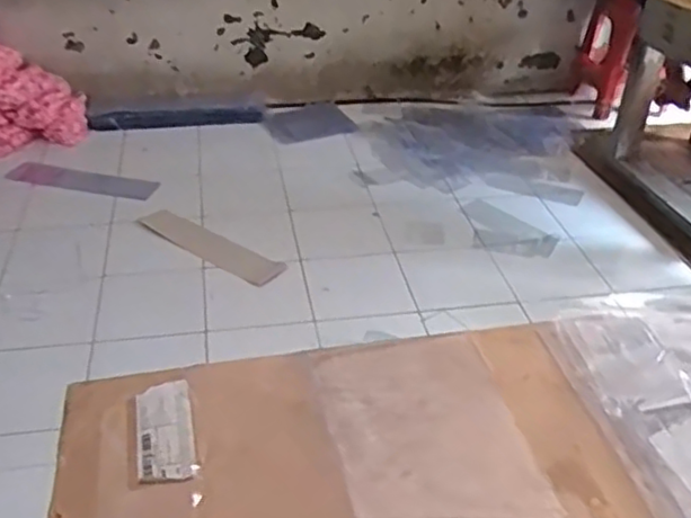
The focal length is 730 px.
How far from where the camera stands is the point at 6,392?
171.1 centimetres

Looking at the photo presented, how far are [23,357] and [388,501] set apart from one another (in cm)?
159.1

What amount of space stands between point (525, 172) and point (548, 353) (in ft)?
7.538

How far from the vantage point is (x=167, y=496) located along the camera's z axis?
1.581 feet

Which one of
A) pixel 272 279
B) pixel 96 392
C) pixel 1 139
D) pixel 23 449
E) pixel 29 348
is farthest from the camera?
pixel 1 139

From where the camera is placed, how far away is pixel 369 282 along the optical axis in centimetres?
219.5

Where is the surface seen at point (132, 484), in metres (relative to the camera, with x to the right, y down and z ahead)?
(-0.143, 0.152, 0.489)

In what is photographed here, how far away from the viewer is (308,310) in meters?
2.046

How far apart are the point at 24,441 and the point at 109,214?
38.95 inches

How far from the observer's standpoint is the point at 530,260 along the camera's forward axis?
7.669ft

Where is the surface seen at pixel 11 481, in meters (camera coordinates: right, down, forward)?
(-0.701, 0.468, 1.523)

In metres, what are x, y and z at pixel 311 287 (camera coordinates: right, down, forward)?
(-0.100, 0.084, 2.147)

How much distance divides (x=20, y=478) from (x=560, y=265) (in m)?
1.628

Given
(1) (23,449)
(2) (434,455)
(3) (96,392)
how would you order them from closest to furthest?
(2) (434,455), (3) (96,392), (1) (23,449)

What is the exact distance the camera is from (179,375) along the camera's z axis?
22.76 inches

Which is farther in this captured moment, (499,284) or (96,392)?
(499,284)

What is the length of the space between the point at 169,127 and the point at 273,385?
2458 millimetres

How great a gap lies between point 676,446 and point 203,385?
0.344 m

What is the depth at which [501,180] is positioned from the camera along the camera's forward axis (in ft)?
9.037

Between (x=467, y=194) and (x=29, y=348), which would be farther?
(x=467, y=194)

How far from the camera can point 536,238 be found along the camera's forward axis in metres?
2.438

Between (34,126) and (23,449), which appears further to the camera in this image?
(34,126)

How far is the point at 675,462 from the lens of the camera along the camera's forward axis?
504 millimetres
